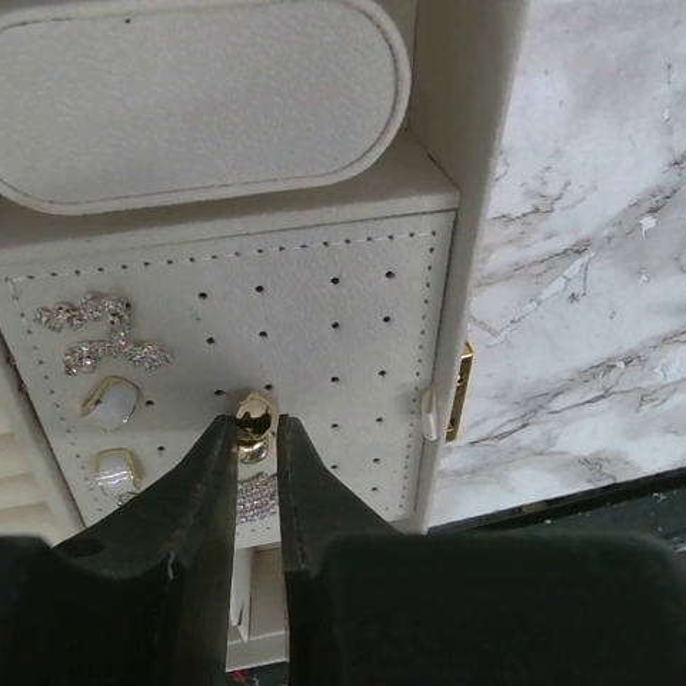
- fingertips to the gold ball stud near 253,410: 5 millimetres
